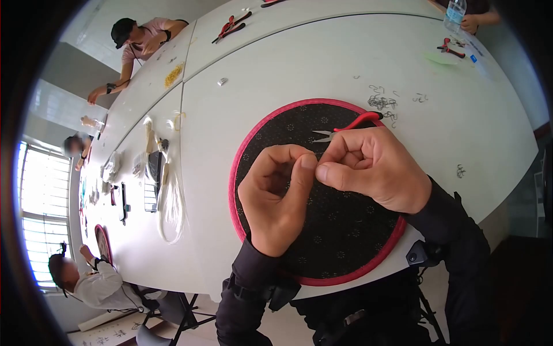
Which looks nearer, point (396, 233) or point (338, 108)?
point (396, 233)

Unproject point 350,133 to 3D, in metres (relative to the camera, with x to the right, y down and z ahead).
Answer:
(0.059, -0.046, 0.157)

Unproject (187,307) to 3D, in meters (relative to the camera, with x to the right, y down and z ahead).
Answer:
(-0.594, 0.737, 0.713)

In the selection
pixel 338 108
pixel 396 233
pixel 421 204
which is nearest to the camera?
pixel 421 204

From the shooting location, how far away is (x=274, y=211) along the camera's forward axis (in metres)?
0.17

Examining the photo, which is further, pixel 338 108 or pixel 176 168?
pixel 176 168

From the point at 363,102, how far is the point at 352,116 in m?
0.05

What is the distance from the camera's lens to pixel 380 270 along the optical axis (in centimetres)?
22.0

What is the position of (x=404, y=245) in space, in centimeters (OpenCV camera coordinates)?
(17.9, 9.7, 21.6)

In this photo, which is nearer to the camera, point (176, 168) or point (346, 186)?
point (346, 186)

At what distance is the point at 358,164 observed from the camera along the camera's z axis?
0.16m

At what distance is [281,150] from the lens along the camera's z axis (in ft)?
0.54

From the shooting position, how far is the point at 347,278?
8.92 inches

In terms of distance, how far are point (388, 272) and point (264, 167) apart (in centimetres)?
24.2

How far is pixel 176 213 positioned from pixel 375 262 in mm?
405

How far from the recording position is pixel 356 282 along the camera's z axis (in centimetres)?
22.6

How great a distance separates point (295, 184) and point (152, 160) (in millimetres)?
448

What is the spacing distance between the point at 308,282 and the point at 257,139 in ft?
0.81

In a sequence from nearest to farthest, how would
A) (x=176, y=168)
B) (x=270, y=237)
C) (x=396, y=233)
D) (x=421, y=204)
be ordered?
(x=421, y=204)
(x=270, y=237)
(x=396, y=233)
(x=176, y=168)

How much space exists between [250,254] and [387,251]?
0.639 feet

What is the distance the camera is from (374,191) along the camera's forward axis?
0.14 m

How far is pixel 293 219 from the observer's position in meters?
0.17

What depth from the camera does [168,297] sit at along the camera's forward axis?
71.6cm
